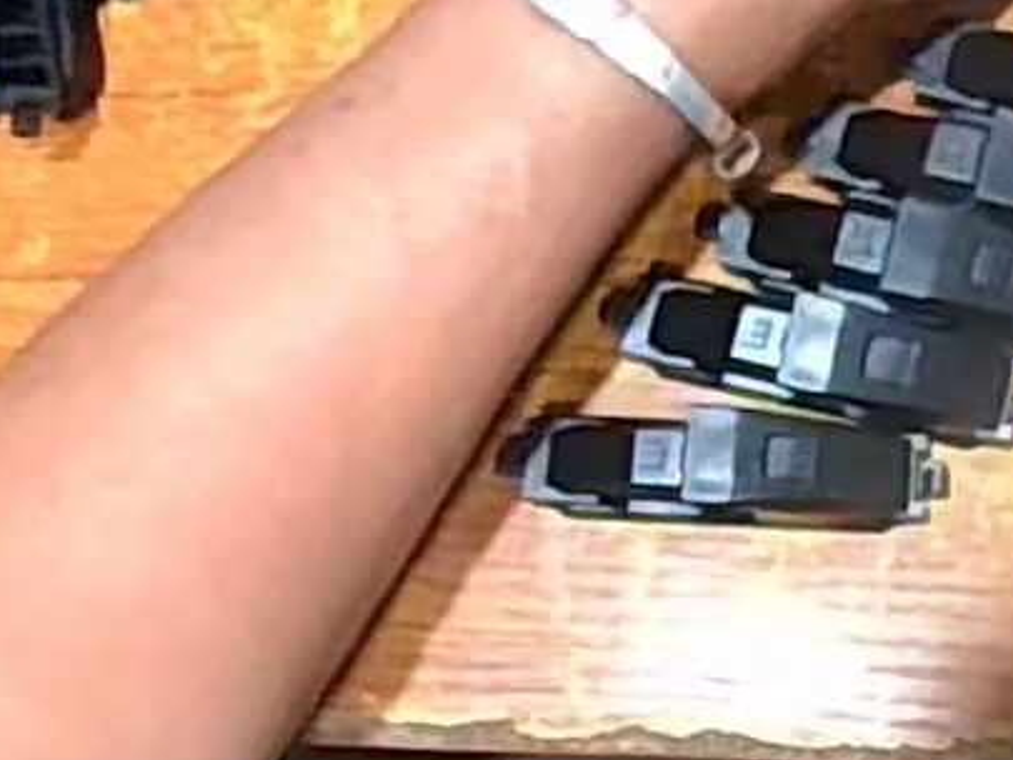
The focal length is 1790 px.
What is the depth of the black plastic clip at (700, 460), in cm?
33.2
